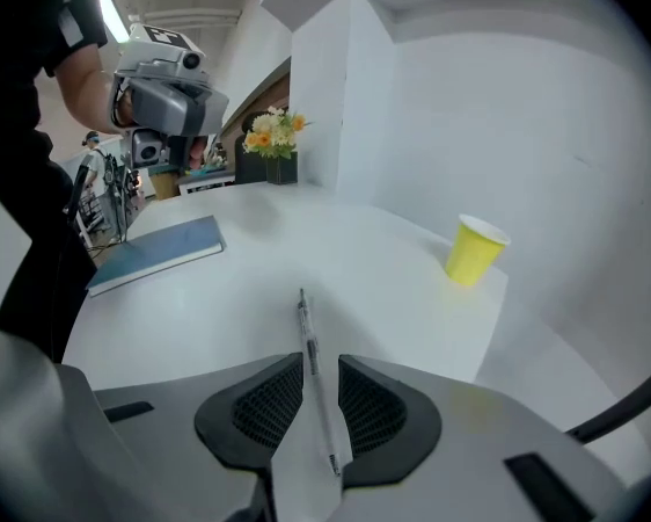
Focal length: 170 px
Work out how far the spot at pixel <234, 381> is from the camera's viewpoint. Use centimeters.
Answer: 6.3
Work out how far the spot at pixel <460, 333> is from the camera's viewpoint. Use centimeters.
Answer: 13.8
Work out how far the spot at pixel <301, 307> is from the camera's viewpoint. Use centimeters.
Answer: 15.1
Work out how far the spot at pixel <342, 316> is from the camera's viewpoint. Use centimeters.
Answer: 15.2
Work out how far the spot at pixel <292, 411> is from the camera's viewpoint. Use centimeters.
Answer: 8.4
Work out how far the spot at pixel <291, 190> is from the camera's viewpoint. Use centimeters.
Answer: 53.5
